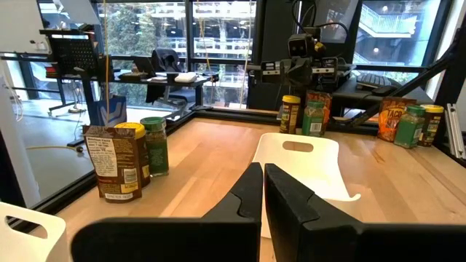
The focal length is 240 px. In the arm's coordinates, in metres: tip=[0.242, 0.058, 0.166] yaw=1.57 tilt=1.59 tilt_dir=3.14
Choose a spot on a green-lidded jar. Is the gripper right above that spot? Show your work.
Green-lidded jar: pixel (154, 124)
Spot straight below the gripper: below the picture
Gap right in the picture ~ -0.150 m
Gap up in the picture ~ 0.297 m
Picture right, in the arm's axes = (cos(yaw), sin(yaw)) = (cos(1.57), sin(1.57)) = (0.001, 1.000)
Picture up, in the arm's axes = (-sin(yaw), cos(yaw)) = (-1.000, 0.001)
Move = gap right * picture right + gap up * picture up = -0.150 * (0.001, 1.000) + 0.297 * (-1.000, 0.001) = (-0.297, -0.150) m
Goal = tip + move = (0.242, 0.058) + (-0.297, -0.150) = (-0.055, -0.092) m
Distance to move = sqrt((-0.297)**2 + (-0.150)**2) = 0.333 m
Lined up (within 0.02 m)? 0.333 >= 0.02, so no
